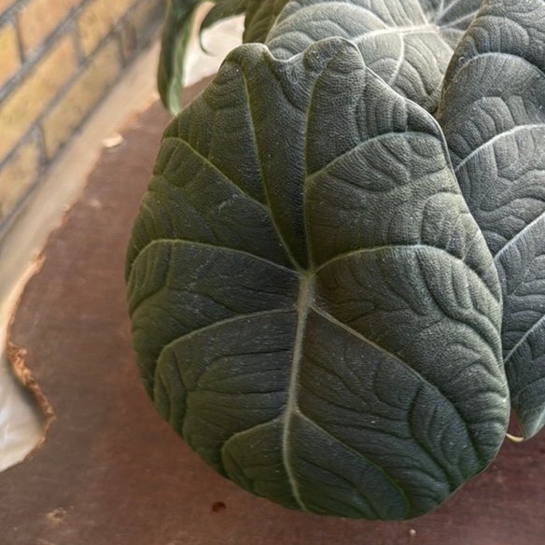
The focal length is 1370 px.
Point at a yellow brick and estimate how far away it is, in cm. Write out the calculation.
Pixel: (81, 98)
Opposite edges: (44, 149), (118, 47)
Apparent span = √((118 - 44)² + (149 - 47)²) = 126 px
True span ≈ 13.0 cm
Distance from the camera = focal length · true span / apparent span = 1370 · 13.0 / 126 = 141.3 cm
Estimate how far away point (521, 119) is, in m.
0.766
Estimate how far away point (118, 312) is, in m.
1.018
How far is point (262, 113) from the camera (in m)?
0.702
